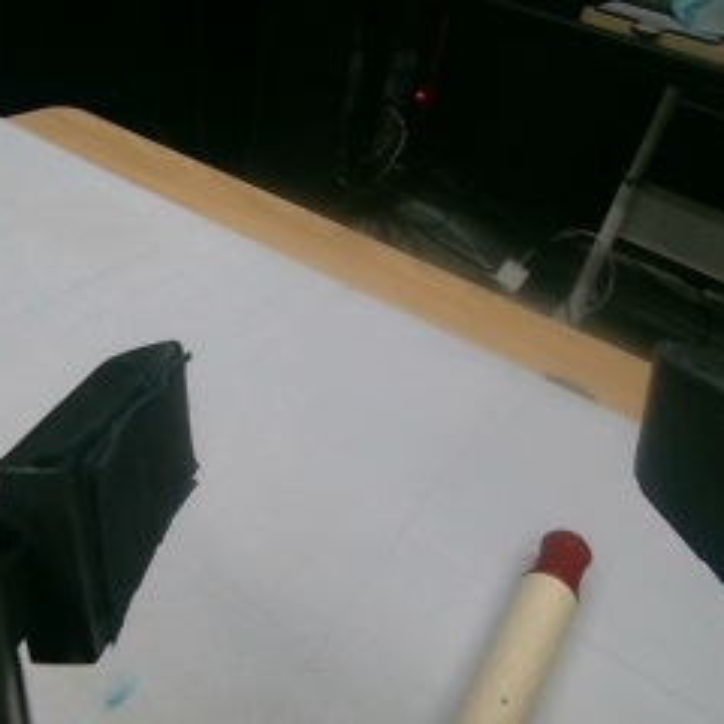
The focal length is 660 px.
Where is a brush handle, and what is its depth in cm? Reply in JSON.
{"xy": [514, 668], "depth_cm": 22.7}
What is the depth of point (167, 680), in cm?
22.6
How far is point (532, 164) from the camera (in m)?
1.75
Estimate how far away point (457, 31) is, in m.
1.80
